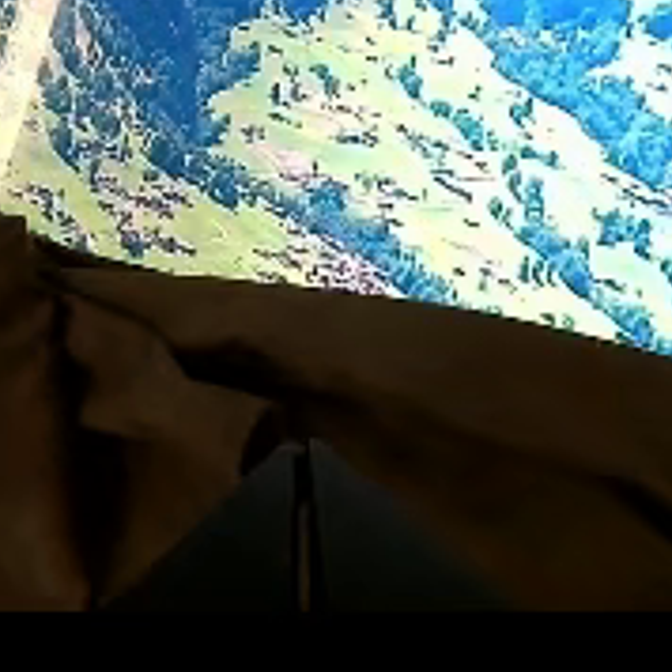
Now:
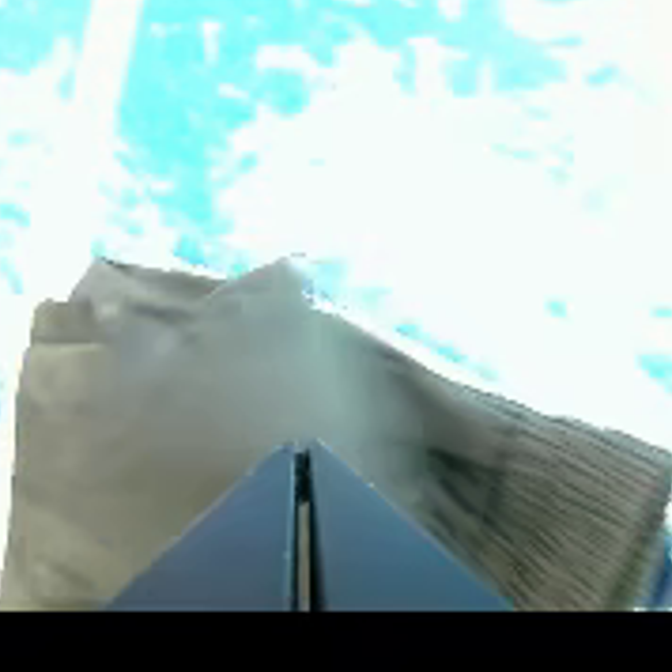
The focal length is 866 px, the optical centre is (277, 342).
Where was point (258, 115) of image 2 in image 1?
[271, 12]
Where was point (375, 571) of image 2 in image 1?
on the gripper
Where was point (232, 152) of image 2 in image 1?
[235, 53]
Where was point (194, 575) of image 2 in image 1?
on the gripper
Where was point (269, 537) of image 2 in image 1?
on the gripper
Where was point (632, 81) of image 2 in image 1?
out of view
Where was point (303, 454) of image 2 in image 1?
on the gripper
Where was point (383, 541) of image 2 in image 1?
on the gripper
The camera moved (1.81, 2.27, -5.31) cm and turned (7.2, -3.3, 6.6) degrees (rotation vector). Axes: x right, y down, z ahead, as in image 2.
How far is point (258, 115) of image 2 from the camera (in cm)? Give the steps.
In image 1: (271, 12)
Lens distortion: small
Without the rotation = (271, 12) rotated by (-7.2, 3.3, -6.6) degrees = (290, 131)
Shift in x = 290 - 258 = 32 px
Pixels from centre = 290 - 277 = 13 px
Depth = (focal length * move right - pixels from centre * move ahead) / shift = (866 * 1.81 - 13 * (-5.31)) / 32 = (1567.46 - (-69.03)) / 32 = 1636.49 / 32 = 51.1 cm
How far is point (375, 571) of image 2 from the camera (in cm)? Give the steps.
In image 1: it moves with the camera, so can't triangulate
Depth by eye ≈ 11.1 cm
